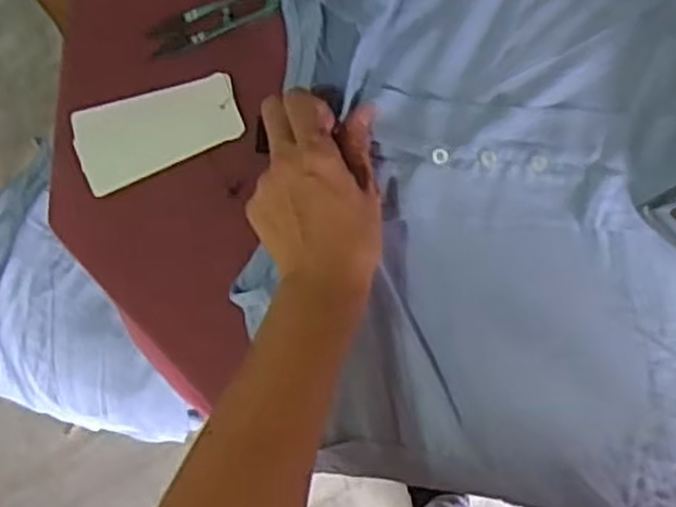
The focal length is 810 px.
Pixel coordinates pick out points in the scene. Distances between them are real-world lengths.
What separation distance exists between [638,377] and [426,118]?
0.712 feet

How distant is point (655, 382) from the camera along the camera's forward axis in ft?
1.678

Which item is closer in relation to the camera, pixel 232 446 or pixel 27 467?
pixel 232 446

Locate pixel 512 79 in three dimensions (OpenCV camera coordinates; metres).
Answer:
(0.113, -0.113, 0.522)

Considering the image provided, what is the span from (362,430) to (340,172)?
7.01 inches

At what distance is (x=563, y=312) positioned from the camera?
526mm

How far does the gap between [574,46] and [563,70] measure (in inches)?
0.65

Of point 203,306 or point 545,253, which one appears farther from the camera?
point 203,306

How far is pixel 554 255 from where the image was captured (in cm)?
52.4

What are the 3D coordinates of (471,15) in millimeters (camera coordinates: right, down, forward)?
(88, -156, 528)

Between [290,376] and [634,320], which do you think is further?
[634,320]

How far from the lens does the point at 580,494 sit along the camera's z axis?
0.520 metres

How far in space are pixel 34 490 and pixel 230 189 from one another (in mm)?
1104

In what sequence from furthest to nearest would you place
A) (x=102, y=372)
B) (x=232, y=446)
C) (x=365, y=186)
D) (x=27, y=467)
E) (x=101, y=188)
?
(x=27, y=467) > (x=102, y=372) > (x=101, y=188) > (x=365, y=186) > (x=232, y=446)

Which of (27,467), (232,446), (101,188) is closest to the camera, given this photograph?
(232,446)

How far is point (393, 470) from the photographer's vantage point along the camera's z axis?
0.548 m

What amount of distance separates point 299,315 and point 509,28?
0.236m

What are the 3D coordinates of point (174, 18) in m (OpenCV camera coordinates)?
(-0.113, -0.163, 0.566)

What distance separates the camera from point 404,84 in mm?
535

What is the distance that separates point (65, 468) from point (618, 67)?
114.9 cm

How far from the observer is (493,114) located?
52.3cm

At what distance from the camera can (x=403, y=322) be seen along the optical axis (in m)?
0.536

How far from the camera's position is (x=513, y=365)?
535mm
